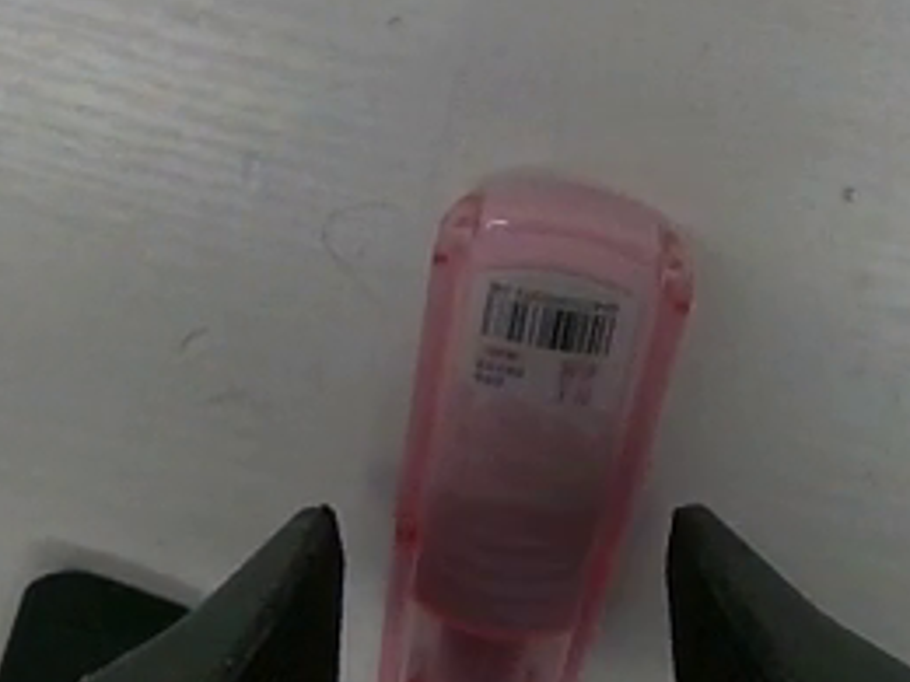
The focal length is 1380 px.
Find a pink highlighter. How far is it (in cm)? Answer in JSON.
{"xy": [558, 278], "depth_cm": 13.7}
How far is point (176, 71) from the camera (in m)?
0.144
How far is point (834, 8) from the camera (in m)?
0.136
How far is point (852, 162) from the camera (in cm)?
14.2
